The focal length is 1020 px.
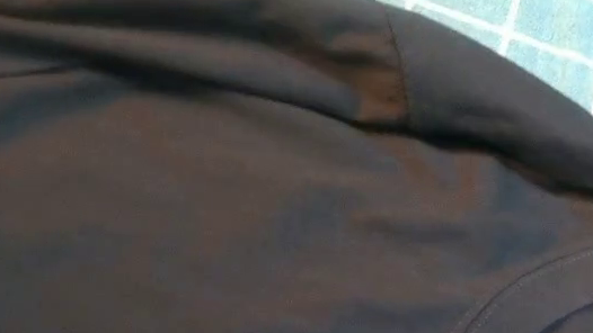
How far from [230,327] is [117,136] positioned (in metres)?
0.094

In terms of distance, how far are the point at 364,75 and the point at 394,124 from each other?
2.5 cm

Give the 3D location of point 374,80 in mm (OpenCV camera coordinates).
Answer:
(35, -38, 452)

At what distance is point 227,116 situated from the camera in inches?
17.16

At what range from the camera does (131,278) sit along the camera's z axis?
39.4 centimetres

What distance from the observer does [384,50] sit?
0.451 meters

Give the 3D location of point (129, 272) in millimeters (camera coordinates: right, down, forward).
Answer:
(-65, 41, 394)

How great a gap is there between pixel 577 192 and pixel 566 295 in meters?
0.051

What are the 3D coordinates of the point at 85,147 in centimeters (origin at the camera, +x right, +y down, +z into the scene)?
(-8.6, -0.8, 41.7)

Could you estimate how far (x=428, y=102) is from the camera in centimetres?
45.2

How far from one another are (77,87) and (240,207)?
0.282 feet

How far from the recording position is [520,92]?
1.491 feet

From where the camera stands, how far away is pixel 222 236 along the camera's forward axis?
40.8 centimetres

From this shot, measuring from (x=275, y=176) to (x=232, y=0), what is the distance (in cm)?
8.1

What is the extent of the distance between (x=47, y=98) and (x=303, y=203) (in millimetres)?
114

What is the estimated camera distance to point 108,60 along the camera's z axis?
17.18 inches

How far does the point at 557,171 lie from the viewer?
0.452 m

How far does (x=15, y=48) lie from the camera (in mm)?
429
